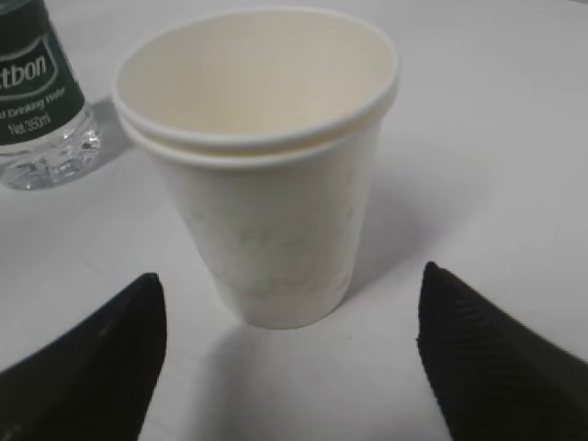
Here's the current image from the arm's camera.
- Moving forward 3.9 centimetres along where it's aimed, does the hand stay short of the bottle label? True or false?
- true
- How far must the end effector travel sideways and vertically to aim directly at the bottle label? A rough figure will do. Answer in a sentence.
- To aim the arm at the bottle label, jog it 9 centimetres left and 4 centimetres up.
